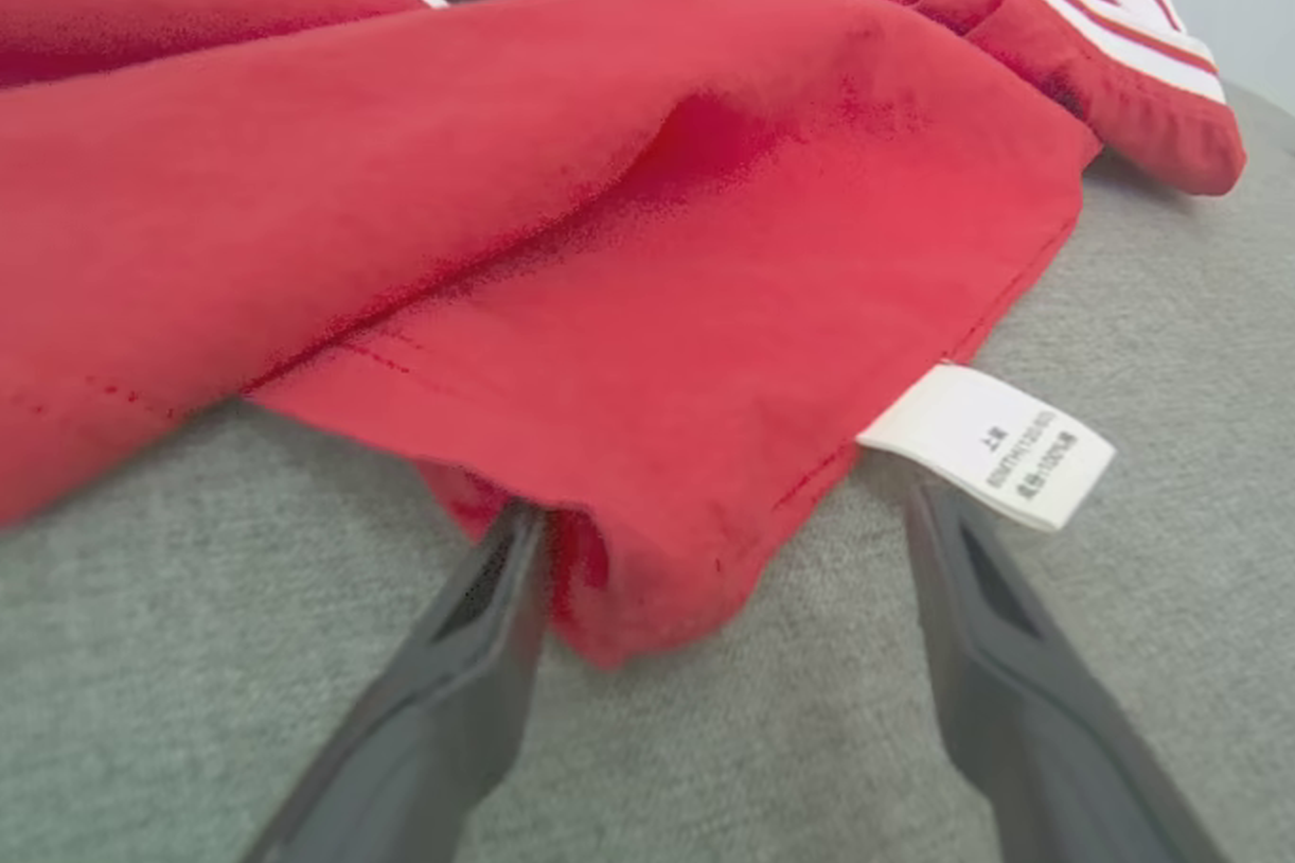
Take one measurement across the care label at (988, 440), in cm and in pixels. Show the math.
Physical size ≈ 3.2 cm
Opposite edges: (901, 397), (1089, 491)
Apparent size = √((1089 - 901)² + (491 - 397)²) = 210 px
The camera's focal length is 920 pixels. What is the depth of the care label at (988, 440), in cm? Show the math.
Distance from the camera = focal length · physical size / apparent size = 920 · 3.2 / 210 = 14.0 cm
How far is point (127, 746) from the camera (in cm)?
8.6
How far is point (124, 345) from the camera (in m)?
0.102
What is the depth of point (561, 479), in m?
0.107
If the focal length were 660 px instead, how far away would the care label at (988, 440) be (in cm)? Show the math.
Distance from the camera = focal length · physical size / apparent size = 660 · 3.2 / 210 = 10.1 cm
